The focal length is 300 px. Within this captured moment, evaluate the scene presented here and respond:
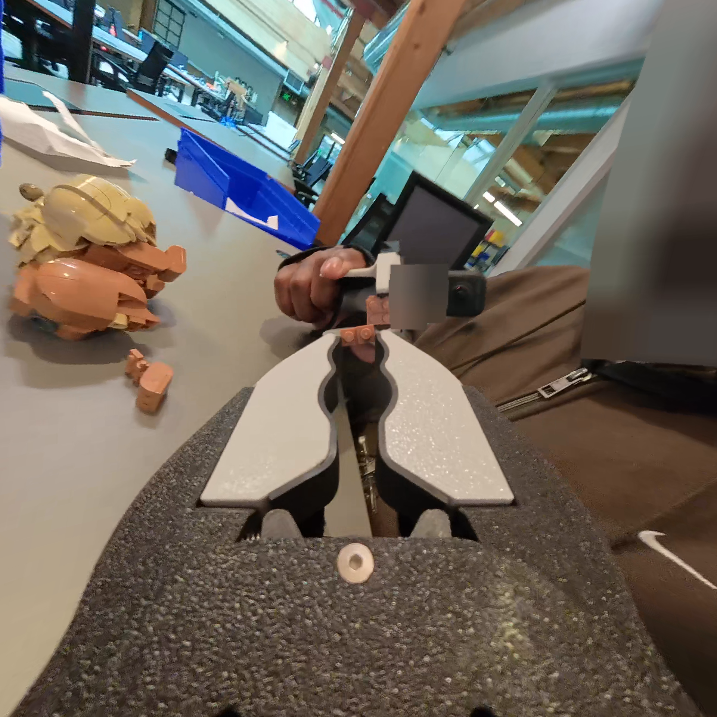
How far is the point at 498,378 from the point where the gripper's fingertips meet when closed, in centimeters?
15.6

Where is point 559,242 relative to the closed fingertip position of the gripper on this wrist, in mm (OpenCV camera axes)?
(1287, -731, 1784)

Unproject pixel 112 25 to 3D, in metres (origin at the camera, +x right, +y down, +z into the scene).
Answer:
(-3.161, -4.290, 3.872)

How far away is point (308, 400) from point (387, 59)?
1813 millimetres

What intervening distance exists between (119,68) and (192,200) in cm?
408.8

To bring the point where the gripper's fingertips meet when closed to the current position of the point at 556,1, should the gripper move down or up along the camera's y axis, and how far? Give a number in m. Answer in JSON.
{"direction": "up", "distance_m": 3.045}

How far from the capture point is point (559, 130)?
3.093m

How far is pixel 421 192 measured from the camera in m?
0.783

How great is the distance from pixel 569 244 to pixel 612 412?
216.0 centimetres

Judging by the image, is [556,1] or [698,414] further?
[556,1]

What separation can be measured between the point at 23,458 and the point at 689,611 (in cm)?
28.4

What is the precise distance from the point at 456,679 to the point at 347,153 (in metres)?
1.752

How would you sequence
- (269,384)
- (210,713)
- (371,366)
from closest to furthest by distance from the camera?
(210,713), (269,384), (371,366)

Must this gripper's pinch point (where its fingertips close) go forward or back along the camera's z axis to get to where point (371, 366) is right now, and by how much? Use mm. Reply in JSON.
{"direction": "forward", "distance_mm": 188}

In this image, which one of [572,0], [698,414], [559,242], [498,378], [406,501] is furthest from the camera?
[572,0]

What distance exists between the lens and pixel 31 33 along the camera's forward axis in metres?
2.454

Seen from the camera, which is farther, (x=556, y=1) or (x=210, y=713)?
(x=556, y=1)

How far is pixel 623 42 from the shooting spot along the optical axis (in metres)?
1.877

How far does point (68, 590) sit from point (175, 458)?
0.089 metres

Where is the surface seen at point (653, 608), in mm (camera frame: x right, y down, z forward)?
(126, 106, 128)

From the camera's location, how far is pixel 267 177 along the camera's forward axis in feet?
2.617

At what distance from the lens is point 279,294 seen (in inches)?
10.60

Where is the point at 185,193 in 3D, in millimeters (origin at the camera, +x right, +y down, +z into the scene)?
(-282, -268, 488)

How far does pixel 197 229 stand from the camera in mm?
403

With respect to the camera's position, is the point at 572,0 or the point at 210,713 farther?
the point at 572,0

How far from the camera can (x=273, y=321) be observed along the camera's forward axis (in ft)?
1.062

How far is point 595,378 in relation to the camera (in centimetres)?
20.6
